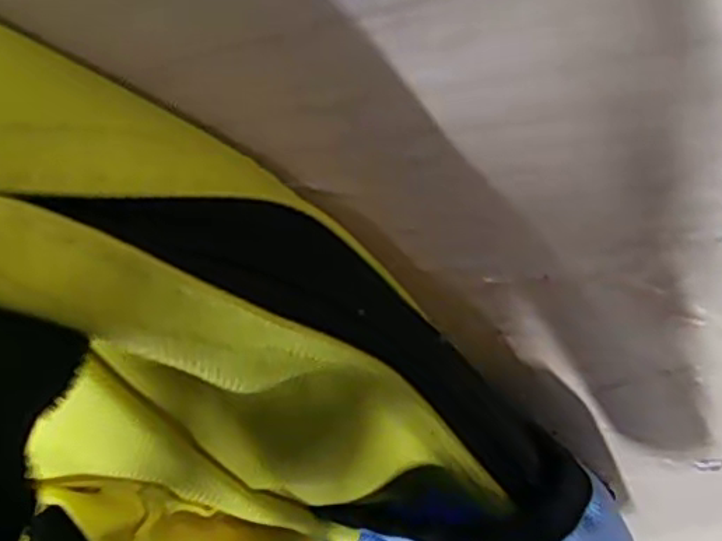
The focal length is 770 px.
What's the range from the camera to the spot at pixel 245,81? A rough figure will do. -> Close to 0.10m.
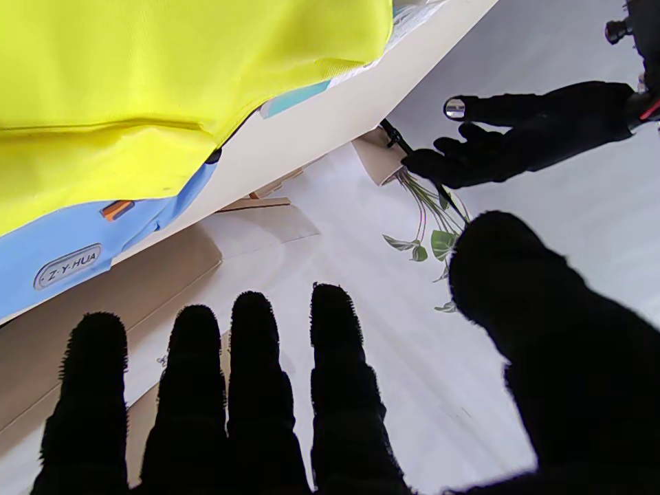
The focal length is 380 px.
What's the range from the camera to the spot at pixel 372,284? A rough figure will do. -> Close to 0.82m.
